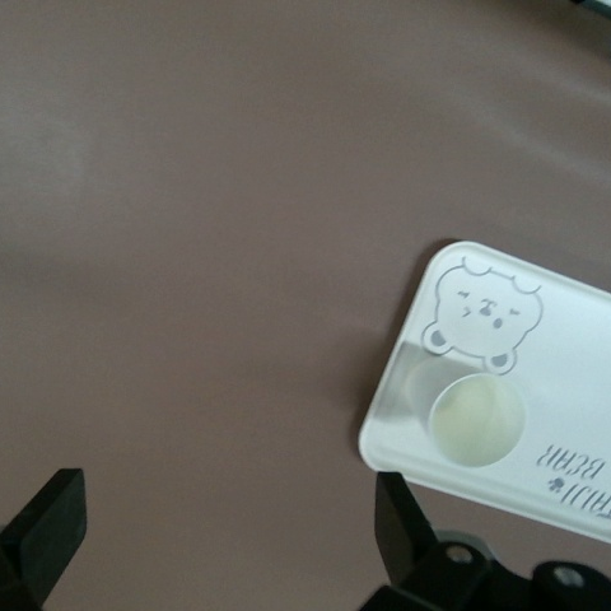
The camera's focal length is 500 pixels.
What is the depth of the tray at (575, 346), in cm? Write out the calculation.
Real span ≈ 22.5 cm
Edge pixels: (499, 507), (571, 279)
Span in the image = √((571 − 499)² + (507 − 279)²) = 239 px
Depth = focal length × real span ÷ span in the image = 500 × 22.5 ÷ 239 = 47.1 cm
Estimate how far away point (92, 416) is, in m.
0.44
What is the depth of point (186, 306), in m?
0.43
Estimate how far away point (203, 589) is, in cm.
47.5
